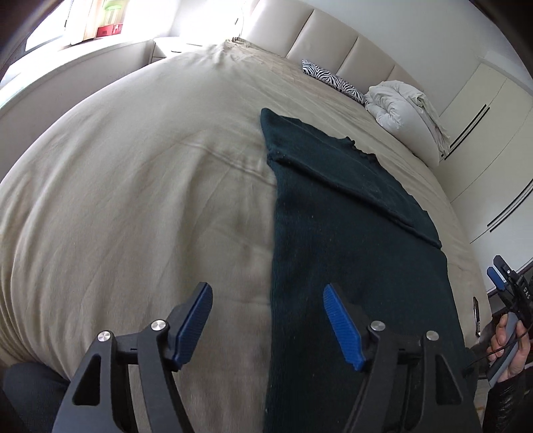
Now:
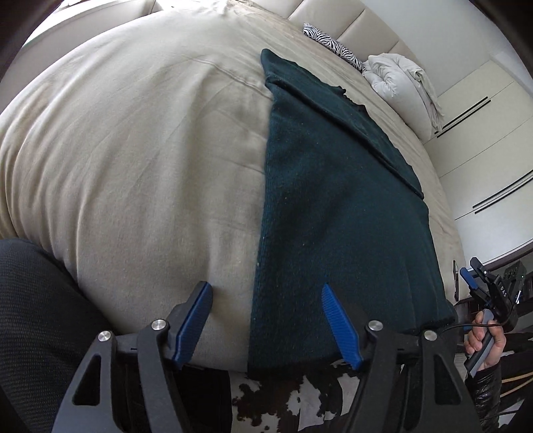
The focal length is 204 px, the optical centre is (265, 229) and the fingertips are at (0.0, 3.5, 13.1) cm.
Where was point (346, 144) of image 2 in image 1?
[361, 223]
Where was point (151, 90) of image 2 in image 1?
[133, 204]
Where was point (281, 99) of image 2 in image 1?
[286, 189]
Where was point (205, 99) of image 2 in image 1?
[196, 211]
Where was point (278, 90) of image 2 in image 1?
[283, 173]
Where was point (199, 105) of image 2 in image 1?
[189, 224]
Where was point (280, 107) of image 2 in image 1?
[285, 201]
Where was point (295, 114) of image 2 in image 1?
[304, 205]
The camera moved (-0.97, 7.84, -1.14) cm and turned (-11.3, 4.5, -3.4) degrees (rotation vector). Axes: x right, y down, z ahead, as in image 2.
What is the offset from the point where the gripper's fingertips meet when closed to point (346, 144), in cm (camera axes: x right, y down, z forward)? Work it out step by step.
Match in image 1: (361, 223)
Lens distortion: too large to triangulate
Depth ≈ 28.6 cm
Right of the camera ≈ 12.8 cm
Down from the camera ≈ -13.6 cm
Offset = (right, down, depth) - fingertips = (12.8, -13.6, 28.6) - (0.0, 3.5, 13.1) = (12.8, -17.1, 15.5) cm
Between the fingers? no
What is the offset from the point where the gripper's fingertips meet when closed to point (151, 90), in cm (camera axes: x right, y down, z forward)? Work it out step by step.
Match in image 1: (133, 204)
Lens distortion: too large to triangulate
Depth ≈ 13.8 cm
Right of the camera ≈ -10.9 cm
Down from the camera ≈ -13.4 cm
Offset = (right, down, depth) - fingertips = (-10.9, -13.4, 13.8) - (0.0, 3.5, 13.1) = (-10.9, -16.9, 0.7) cm
Between the fingers? no
